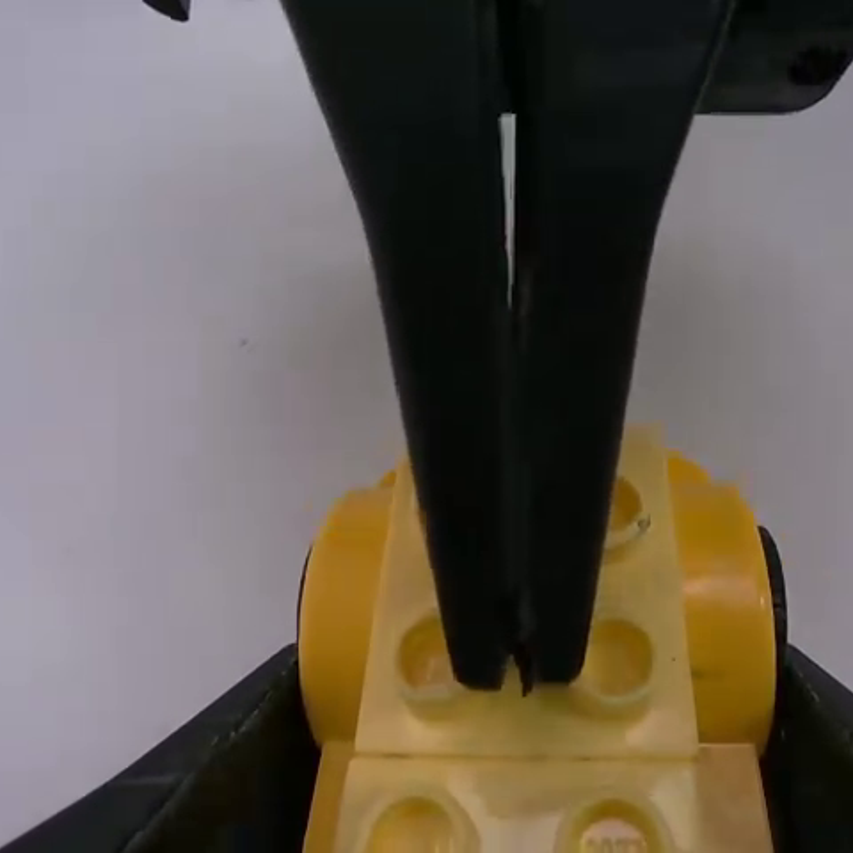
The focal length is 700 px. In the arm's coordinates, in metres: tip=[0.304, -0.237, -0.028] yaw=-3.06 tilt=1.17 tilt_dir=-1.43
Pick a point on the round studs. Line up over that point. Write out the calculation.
Round studs: pixel (619, 658)
Going straight down, the gripper lands at: (530, 684)
Error right in the picture ≈ 0.012 m
Error up in the picture ≈ -0.007 m, ignoring height (the point only appears above the landing spot because of the viewpoint)
Picture right, in the arm's axes = (cos(yaw), sin(yaw)) = (cos(-3.06), sin(-3.06)) = (-0.997, -0.082)
Picture up, in the arm's axes = (-sin(yaw), cos(yaw)) = (0.082, -0.997)
Move = error right · picture right + error up · picture up = 0.012 · (-0.997, -0.082) + (-0.007) · (0.082, -0.997) = (-0.013, 0.006) m
Goal = tip + move = (0.304, -0.237) + (-0.013, 0.006) = (0.291, -0.231) m
Length of the move = √((-0.013)² + 0.006²) = 0.014 m
Lined up before moving (within 0.02 m)? 0.014 < 0.02, so yes
